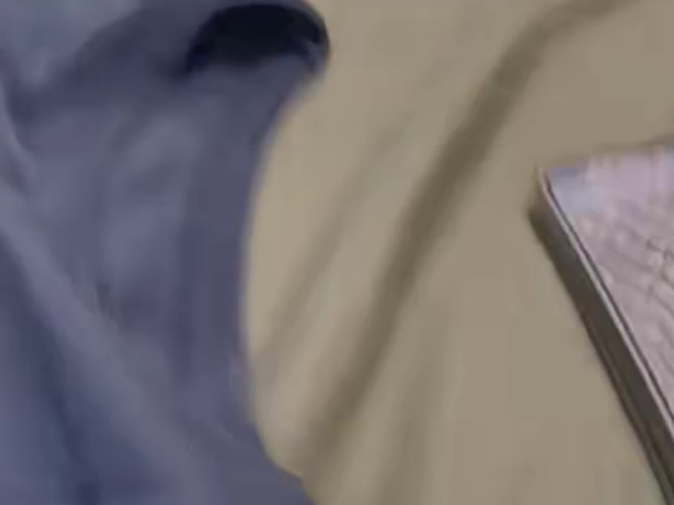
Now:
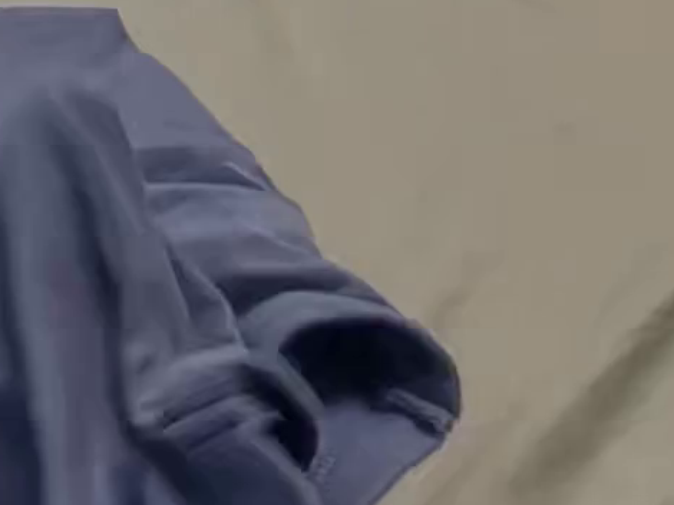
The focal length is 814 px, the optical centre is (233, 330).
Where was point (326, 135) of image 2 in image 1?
out of view
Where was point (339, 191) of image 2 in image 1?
out of view
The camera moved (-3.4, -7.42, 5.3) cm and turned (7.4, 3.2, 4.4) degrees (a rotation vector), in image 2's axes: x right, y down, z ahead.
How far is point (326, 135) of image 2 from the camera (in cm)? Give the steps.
In image 1: out of view, so can't triangulate
Depth by eye ~ 29.9 cm
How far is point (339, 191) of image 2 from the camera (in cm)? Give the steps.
In image 1: out of view, so can't triangulate
Depth by eye ~ 27.5 cm
